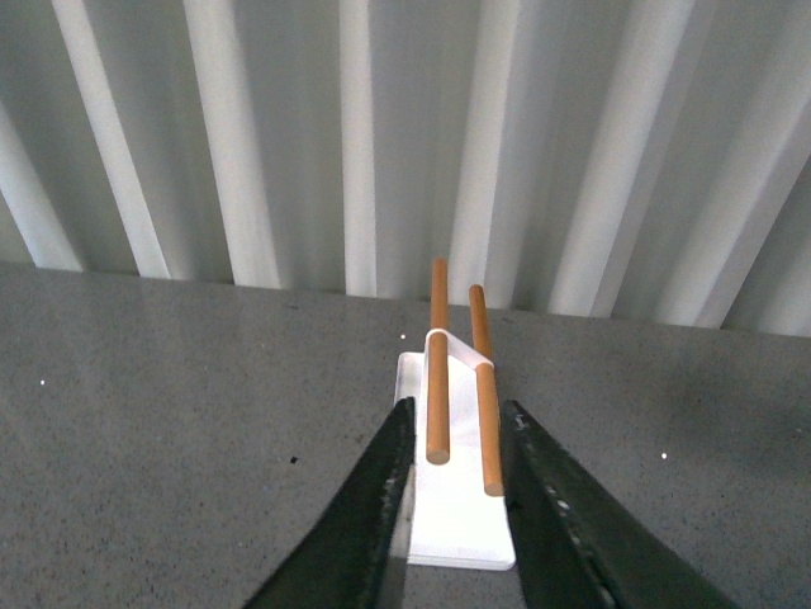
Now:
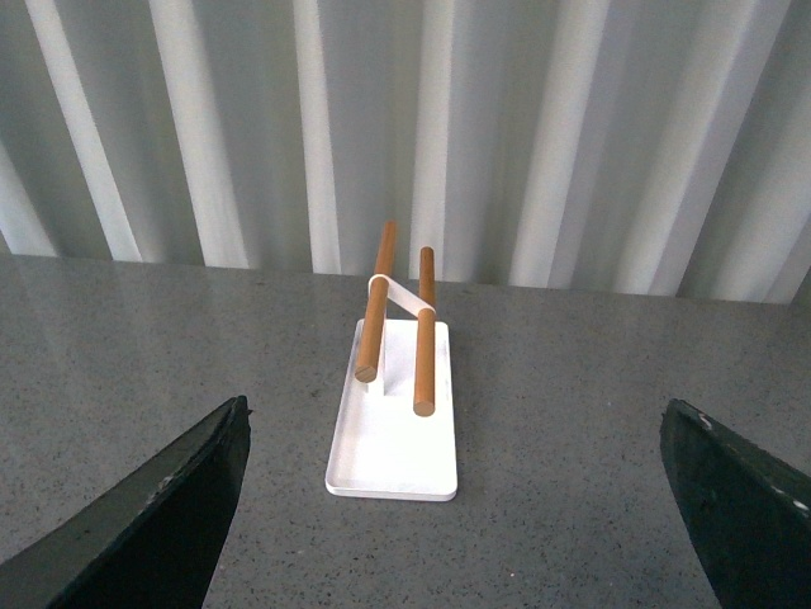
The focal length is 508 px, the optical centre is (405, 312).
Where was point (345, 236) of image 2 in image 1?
[382, 260]
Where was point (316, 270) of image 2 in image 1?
[350, 292]
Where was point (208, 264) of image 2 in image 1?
[238, 283]
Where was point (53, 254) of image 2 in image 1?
[79, 268]
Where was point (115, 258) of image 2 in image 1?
[143, 273]
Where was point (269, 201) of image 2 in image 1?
[303, 220]
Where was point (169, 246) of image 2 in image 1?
[197, 263]
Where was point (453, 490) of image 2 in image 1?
[511, 558]
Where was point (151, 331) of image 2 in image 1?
[185, 362]
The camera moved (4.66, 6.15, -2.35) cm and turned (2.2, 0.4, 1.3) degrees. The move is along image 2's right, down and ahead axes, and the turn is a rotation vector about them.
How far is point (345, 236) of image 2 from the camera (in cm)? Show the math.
In image 1: (382, 260)
Lens distortion: small
With the camera's turn undone = (382, 260) rotated by (-2.2, -0.4, -1.3) degrees = (378, 280)
Parallax in y = 280 - 236 = 44 px
Pixels from centre = 280 - 312 = -32 px
Depth = (focal length * move down - pixels from centre * move ahead) / parallax = (508 * 6.15 - (-32) * (-2.35)) / 44 = (3124.2 - 75.2) / 44 = 3049 / 44 = 69.3 cm
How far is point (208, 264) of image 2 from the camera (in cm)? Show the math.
In image 1: (238, 283)
Lens distortion: small
With the camera's turn undone = (238, 283) rotated by (-2.2, -0.4, -1.3) degrees = (234, 306)
Parallax in y = 306 - 264 = 42 px
Pixels from centre = 306 - 312 = -6 px
Depth = (focal length * move down - pixels from centre * move ahead) / parallax = (508 * 6.15 - (-6) * (-2.35)) / 42 = (3124.2 - 14.1) / 42 = 3110.1 / 42 = 74.0 cm
